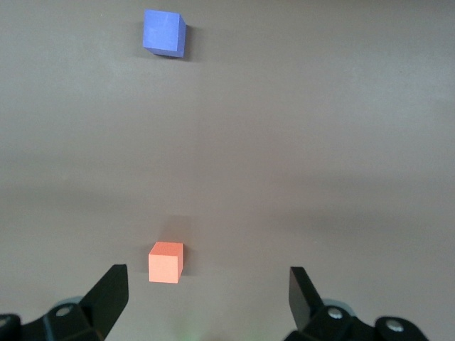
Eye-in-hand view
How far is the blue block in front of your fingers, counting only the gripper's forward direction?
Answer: 33.3 cm.
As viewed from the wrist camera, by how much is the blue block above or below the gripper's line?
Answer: 26.7 cm up relative to the gripper axis.
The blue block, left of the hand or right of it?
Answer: For the blue block, it's left.
